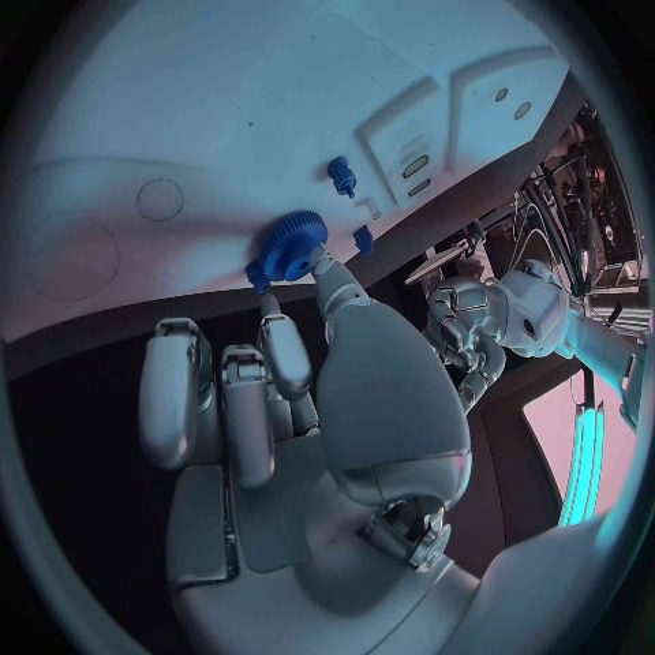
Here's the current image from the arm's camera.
Question: distance camera the gear at (x=283, y=244)
(Unit: cm)
Answer: 12.9 cm

Question: distance camera the small blue peg at (x=339, y=169)
(Unit: cm)
Answer: 9.7 cm

Question: distance camera the surface at (x=190, y=274)
(Unit: cm)
Answer: 12.1 cm

Question: distance camera the surface at (x=227, y=168)
(Unit: cm)
Answer: 6.8 cm

Question: distance camera the surface at (x=354, y=268)
(Unit: cm)
Answer: 34.6 cm

Question: distance camera the surface at (x=400, y=253)
(Unit: cm)
Answer: 40.5 cm

Question: Which one is more distant from the lens: the surface at (x=193, y=216) or the surface at (x=244, y=261)?
Answer: the surface at (x=244, y=261)

